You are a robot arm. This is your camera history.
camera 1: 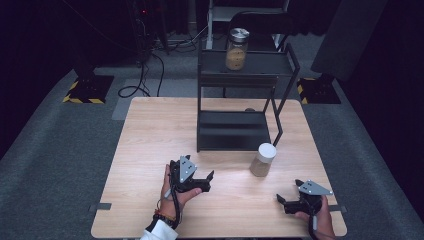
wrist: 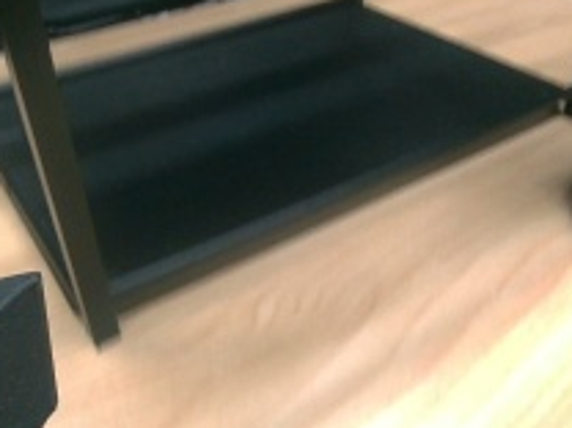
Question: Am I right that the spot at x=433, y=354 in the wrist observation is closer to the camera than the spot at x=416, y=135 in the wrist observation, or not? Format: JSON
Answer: {"result": true}

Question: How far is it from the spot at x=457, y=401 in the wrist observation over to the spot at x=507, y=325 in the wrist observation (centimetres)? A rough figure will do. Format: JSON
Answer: {"result_cm": 4}

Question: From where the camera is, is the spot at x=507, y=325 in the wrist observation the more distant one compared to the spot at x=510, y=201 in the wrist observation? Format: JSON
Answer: {"result": false}

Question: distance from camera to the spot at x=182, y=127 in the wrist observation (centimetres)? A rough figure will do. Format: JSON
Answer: {"result_cm": 28}

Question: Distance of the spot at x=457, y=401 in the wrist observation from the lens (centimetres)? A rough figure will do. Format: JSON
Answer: {"result_cm": 18}

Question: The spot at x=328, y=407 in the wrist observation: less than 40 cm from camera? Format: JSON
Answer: {"result": true}

